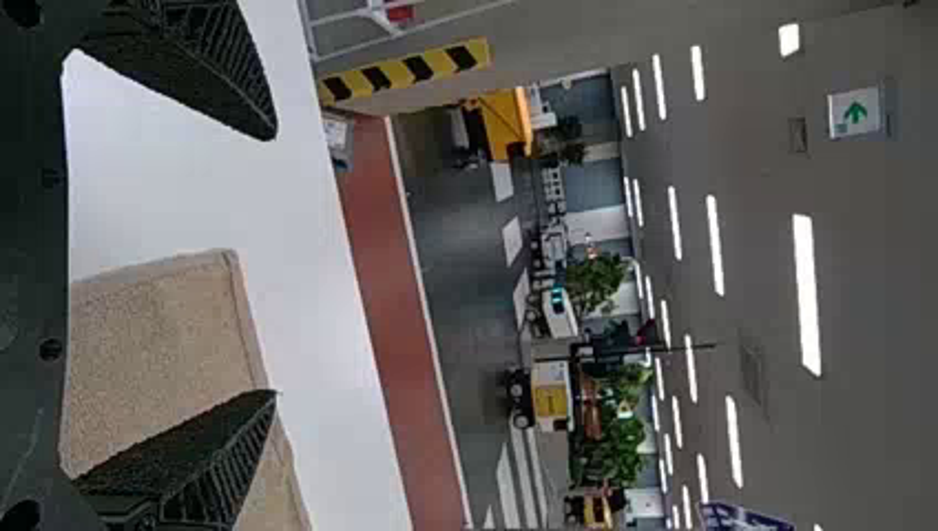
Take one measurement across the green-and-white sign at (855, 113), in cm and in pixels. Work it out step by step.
Physical size: about 21.8 cm
Opposite edges: (852, 92), (858, 134)
Size in pixels = sqrt((858 - 852)^2 + (134 - 92)^2) = 42 px
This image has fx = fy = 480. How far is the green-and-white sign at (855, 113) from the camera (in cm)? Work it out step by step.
Distance = focal length * physical size / size in pixels = 480 * 21.8 / 42 = 249.1 cm
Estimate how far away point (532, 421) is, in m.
5.482
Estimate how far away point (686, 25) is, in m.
1.997
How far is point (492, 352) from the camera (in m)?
5.078
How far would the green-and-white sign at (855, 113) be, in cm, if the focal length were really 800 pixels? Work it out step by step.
Distance = focal length * physical size / size in pixels = 800 * 21.8 / 42 = 415.2 cm
